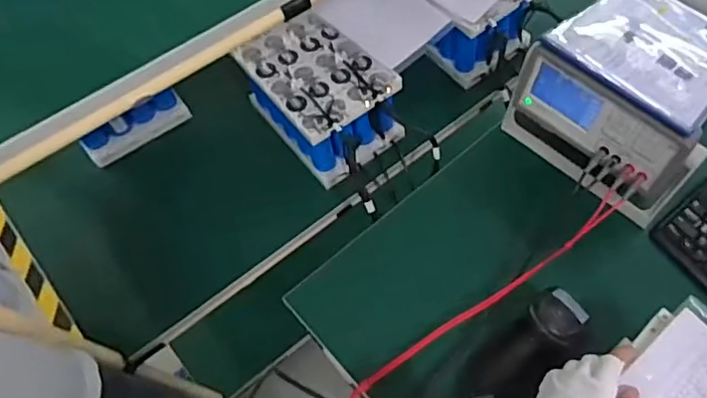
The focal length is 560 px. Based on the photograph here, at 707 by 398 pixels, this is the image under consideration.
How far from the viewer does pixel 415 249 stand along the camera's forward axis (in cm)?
80.4

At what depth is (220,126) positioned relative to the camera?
3.703 feet

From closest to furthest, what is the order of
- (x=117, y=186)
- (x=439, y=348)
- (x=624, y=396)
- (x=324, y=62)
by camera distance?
(x=624, y=396), (x=439, y=348), (x=324, y=62), (x=117, y=186)

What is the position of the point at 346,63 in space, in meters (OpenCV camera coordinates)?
(-0.006, -0.220, 0.931)

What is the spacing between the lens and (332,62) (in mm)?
936

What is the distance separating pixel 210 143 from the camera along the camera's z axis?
3.703ft

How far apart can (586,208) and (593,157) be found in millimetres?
84

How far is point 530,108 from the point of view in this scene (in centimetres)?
74.9

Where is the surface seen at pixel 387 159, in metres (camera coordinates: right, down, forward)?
(0.065, -0.071, 1.017)

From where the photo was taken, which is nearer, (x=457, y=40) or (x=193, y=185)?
(x=457, y=40)

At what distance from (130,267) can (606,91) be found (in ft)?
2.773

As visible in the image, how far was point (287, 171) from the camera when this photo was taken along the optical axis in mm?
1197

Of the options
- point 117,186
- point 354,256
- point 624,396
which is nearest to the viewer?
point 624,396

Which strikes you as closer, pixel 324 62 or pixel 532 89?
pixel 532 89

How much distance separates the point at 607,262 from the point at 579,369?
27.9 centimetres

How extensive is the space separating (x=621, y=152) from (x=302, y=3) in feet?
1.391

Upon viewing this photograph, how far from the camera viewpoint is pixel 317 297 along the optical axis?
783 millimetres

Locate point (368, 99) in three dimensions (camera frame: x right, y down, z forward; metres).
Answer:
(0.028, -0.156, 0.901)

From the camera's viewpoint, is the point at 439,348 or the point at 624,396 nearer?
the point at 624,396

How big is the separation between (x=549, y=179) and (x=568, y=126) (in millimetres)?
97

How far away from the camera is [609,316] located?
736 mm

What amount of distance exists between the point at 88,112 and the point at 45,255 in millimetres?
540

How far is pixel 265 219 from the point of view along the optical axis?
1.199 meters
